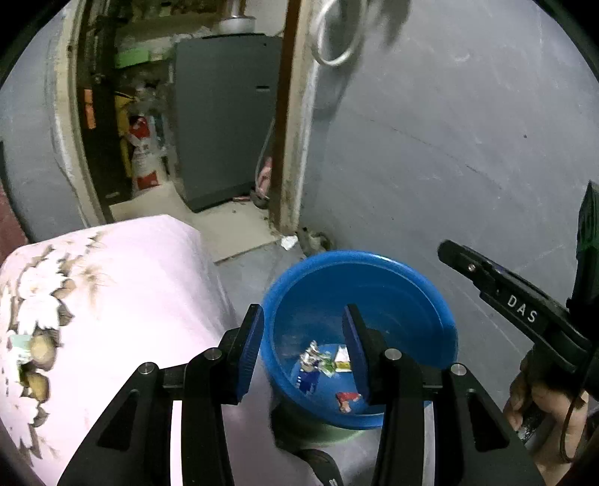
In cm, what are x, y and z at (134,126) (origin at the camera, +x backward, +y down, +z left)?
(-95.7, -75.4, 100.3)

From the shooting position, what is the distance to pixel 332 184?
2.757ft

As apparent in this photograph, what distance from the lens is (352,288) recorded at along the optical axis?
40.3 cm

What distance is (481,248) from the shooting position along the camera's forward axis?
1.450 ft

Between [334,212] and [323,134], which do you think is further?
[334,212]

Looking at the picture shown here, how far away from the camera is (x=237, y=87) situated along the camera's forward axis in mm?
773

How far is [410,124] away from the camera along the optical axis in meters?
0.491

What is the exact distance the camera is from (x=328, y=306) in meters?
0.432

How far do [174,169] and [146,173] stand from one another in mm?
313

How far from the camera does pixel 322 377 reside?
450 mm

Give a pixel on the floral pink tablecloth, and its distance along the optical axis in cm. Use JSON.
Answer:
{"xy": [124, 292], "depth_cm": 15.1}

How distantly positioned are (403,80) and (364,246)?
57.3 cm

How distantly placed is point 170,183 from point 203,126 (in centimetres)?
64.4

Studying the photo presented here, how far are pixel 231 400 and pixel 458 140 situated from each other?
606mm

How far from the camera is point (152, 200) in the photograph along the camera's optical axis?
113.8 centimetres

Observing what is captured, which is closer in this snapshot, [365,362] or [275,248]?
[365,362]

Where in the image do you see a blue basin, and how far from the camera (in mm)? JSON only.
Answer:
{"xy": [393, 292], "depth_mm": 366}

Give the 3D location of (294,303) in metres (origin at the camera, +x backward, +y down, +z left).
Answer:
(-0.351, 0.079, 0.010)

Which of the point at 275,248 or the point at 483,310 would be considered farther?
the point at 275,248
